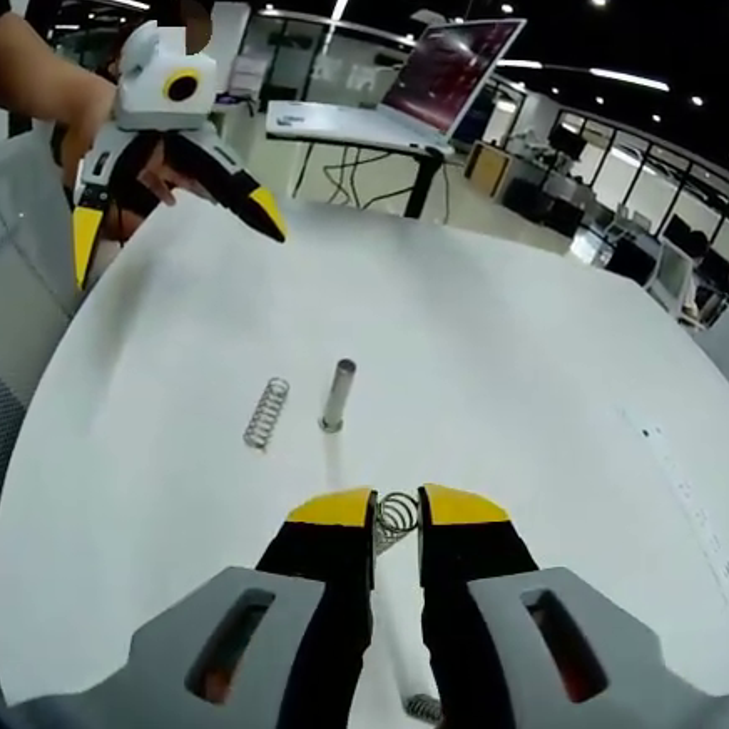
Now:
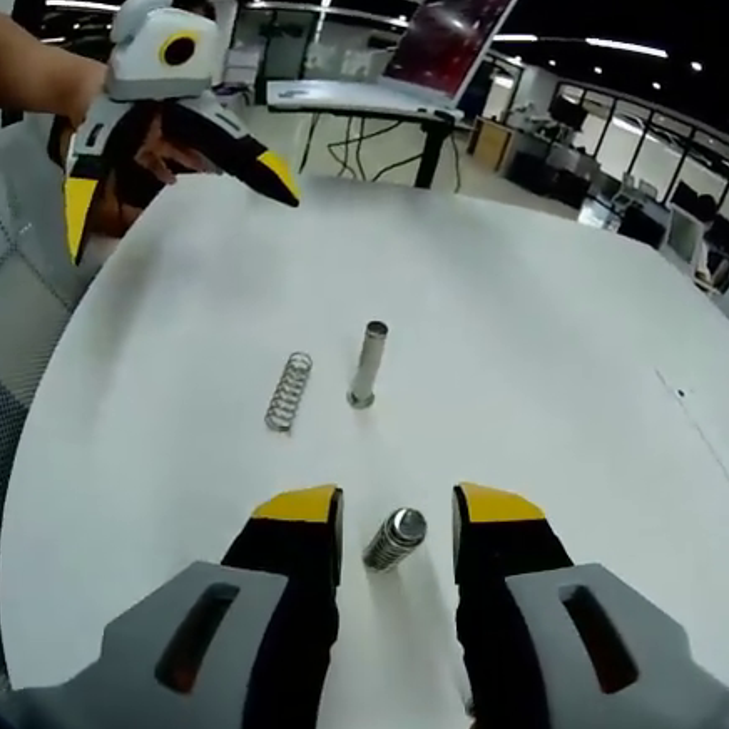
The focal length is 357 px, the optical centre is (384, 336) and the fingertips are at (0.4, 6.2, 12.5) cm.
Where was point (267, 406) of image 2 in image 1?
[246, 425]
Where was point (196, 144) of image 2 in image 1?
[194, 173]
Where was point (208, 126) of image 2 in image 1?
[206, 158]
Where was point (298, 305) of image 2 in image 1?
[280, 332]
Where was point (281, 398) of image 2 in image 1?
[259, 419]
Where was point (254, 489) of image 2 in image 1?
[233, 498]
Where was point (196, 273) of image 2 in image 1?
[189, 291]
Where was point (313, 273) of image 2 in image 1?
[297, 303]
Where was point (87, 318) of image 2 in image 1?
[85, 327]
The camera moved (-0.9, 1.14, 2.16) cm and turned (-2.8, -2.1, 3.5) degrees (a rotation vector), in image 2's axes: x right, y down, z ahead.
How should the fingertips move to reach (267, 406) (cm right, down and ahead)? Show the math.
In image 1: (246, 425)
Lens distortion: small
Without the rotation = (246, 425) rotated by (2.8, 2.1, -3.5) degrees = (267, 413)
Disparity in y = 413 − 406 = 7 px, too small to triangulate
Depth by eye ≈ 19.6 cm
Right of the camera ≈ -6.8 cm
Down from the camera ≈ 4.0 cm
From the fingertips = (right, down, depth) − fingertips = (-6.8, 4.0, 19.6) − (0.4, 6.2, 12.5) = (-7.2, -2.2, 7.1) cm
Is that point where the fingertips would close? no
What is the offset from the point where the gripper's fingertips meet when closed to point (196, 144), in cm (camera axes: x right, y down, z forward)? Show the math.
In image 1: (194, 173)
Lens distortion: too large to triangulate
Depth by eye ≈ 20.4 cm
Right of the camera ≈ -13.5 cm
Down from the camera ≈ -13.9 cm
From the fingertips = (right, down, depth) − fingertips = (-13.5, -13.9, 20.4) − (0.4, 6.2, 12.5) = (-13.9, -20.1, 7.9) cm
Is that point where the fingertips would close? no
